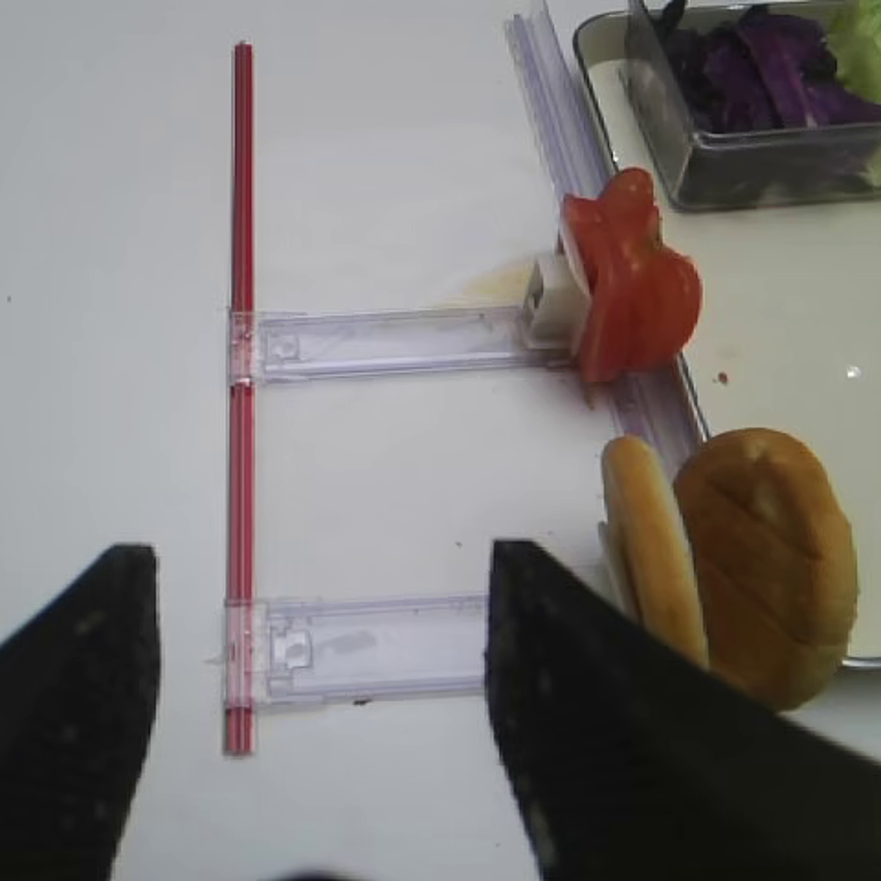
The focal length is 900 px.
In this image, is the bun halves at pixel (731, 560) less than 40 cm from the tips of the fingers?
Yes.
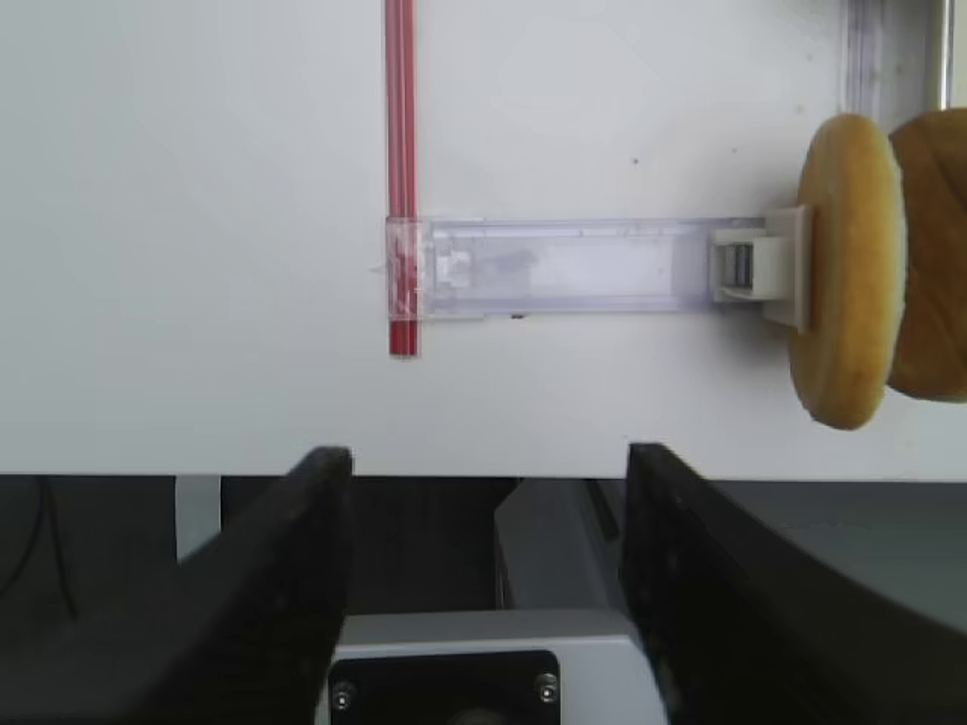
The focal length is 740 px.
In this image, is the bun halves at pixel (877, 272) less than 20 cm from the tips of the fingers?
Yes.
